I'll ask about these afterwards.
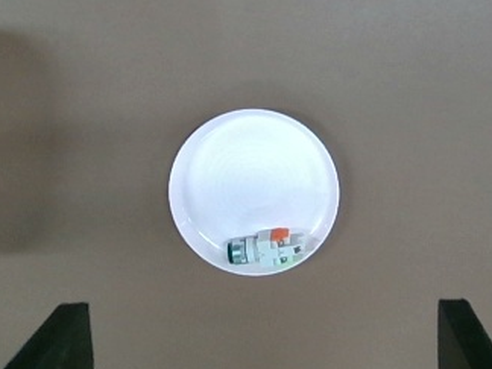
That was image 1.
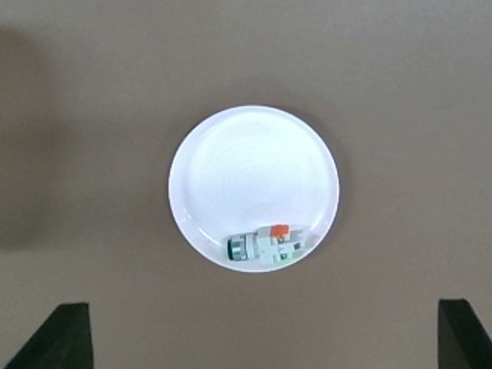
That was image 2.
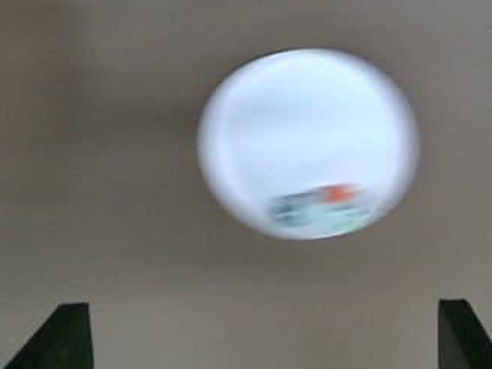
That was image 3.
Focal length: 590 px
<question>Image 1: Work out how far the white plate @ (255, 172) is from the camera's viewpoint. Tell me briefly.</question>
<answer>The distance from the camera to the white plate @ (255, 172) is 64.1 centimeters.</answer>
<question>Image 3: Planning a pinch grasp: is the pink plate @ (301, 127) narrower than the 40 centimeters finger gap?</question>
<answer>Yes</answer>
